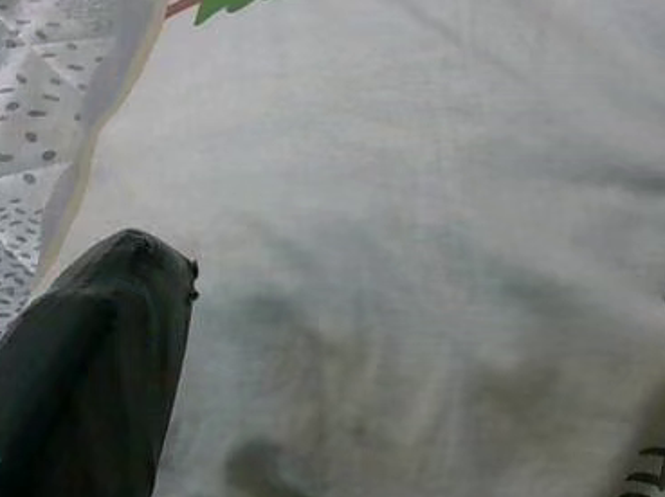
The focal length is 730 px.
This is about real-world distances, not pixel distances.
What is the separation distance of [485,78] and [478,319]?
75 mm

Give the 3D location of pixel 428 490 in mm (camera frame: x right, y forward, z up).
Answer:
(28, 212, -70)

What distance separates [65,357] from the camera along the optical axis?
0.068m

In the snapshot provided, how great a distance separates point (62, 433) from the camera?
0.064m

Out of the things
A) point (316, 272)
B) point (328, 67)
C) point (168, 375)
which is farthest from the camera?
point (328, 67)

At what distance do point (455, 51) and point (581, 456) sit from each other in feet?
0.420

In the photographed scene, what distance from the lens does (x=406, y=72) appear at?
225 mm

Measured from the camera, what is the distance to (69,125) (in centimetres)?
39.7

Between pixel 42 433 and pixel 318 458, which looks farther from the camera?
pixel 318 458

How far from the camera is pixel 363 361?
0.203 m

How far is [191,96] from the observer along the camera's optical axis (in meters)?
0.236

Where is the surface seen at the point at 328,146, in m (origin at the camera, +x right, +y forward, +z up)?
(-0.001, 0.214, 0.030)

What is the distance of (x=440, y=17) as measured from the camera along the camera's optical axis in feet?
0.782

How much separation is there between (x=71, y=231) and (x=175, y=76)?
6.0 centimetres

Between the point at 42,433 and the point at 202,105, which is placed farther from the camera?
the point at 202,105

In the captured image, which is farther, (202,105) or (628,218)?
(202,105)

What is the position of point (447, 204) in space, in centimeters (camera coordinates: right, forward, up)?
(3.3, 20.6, 1.2)

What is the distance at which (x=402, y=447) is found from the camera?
20.8 centimetres

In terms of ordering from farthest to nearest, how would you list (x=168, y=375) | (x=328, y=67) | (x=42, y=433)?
(x=328, y=67)
(x=168, y=375)
(x=42, y=433)

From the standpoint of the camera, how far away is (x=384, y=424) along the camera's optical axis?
0.679 ft

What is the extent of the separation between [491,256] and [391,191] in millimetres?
33
